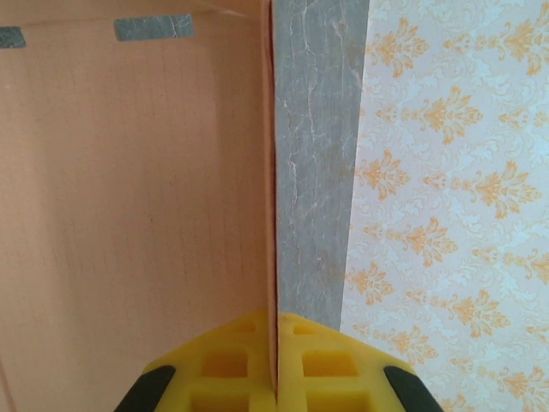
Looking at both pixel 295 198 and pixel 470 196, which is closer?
pixel 295 198

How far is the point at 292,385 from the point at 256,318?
2.9cm

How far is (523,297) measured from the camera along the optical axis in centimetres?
35.4

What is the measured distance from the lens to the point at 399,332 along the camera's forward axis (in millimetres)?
434

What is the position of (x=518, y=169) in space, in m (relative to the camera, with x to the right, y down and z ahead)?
(0.242, -0.034, 0.334)

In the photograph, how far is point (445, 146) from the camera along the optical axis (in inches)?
14.30

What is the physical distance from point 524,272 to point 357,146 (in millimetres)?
225

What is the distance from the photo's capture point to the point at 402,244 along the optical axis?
16.11 inches

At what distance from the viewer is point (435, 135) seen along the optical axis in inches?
14.43

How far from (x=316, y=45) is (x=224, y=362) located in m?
0.273

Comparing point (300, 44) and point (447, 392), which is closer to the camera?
point (300, 44)

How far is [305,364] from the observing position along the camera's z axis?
2.79 inches

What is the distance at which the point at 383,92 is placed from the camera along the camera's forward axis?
15.14 inches

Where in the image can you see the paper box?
(129,215)

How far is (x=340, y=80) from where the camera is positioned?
0.335 meters

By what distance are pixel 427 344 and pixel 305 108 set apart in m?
0.334

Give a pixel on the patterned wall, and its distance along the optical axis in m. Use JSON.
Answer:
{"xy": [455, 172], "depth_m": 0.363}

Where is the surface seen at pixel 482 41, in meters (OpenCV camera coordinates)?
(0.202, -0.160, 0.328)

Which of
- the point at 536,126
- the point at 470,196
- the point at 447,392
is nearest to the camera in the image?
the point at 536,126
